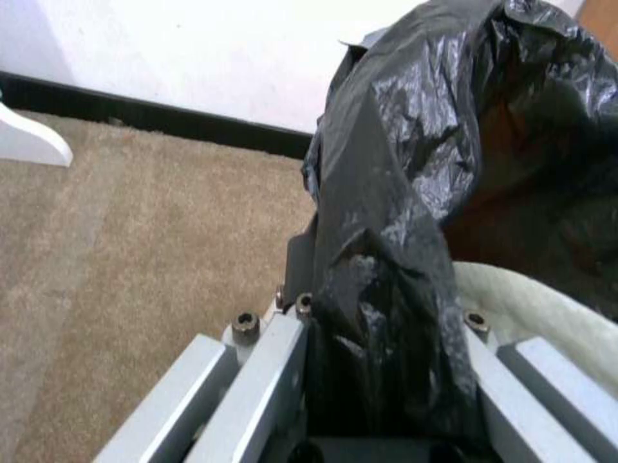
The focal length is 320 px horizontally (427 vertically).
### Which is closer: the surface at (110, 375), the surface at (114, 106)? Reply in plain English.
It looks like the surface at (110, 375) is nearer.

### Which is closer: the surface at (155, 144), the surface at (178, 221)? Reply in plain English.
It looks like the surface at (178, 221) is nearer.

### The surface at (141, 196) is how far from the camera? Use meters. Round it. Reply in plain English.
Close to 0.54 m.

